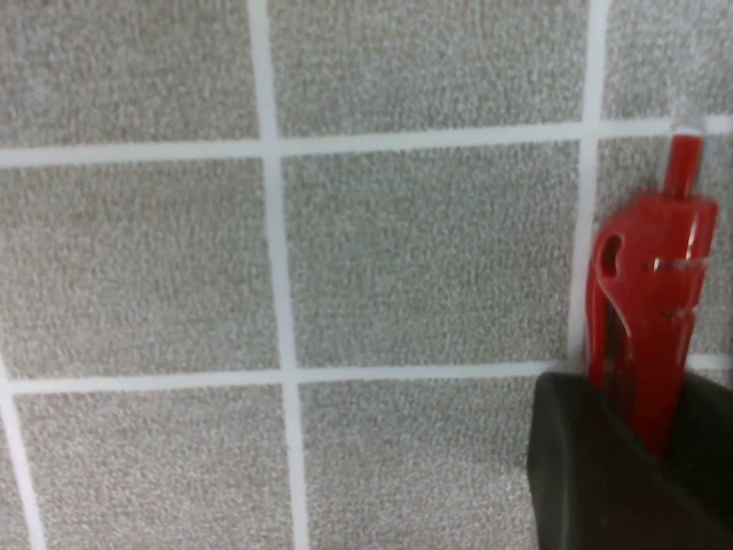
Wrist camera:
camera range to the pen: 4 inches.
